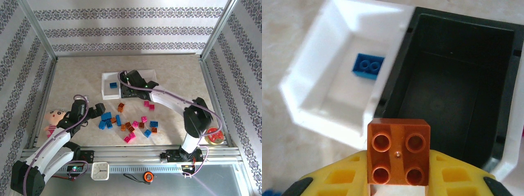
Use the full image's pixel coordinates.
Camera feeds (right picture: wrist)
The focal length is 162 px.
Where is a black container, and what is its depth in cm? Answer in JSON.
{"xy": [458, 82], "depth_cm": 23.5}
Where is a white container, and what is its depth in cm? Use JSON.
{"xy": [339, 77], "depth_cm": 26.8}
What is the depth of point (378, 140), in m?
0.078
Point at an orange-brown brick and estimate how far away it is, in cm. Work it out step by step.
Position in the image: (398, 139)
Endpoints: (397, 184), (399, 119)
Apparent span = √((399 - 397)² + (184 - 119)²) = 65 px
Physical span ≈ 3.2 cm
Depth = focal length × physical span / apparent span = 162 × 3.2 / 65 = 8.0 cm
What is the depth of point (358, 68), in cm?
24.5
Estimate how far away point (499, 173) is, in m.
0.143
